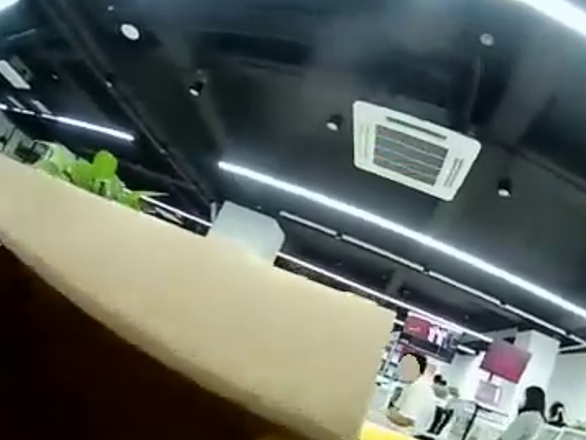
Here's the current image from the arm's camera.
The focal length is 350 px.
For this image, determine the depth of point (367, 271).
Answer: 18.0 ft
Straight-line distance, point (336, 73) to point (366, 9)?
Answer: 2.1 ft
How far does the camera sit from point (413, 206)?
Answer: 11.3 ft
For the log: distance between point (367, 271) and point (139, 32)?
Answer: 15.3 ft
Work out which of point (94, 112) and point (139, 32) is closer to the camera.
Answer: point (139, 32)
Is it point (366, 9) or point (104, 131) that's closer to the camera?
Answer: point (366, 9)
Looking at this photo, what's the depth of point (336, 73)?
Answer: 7.8 ft
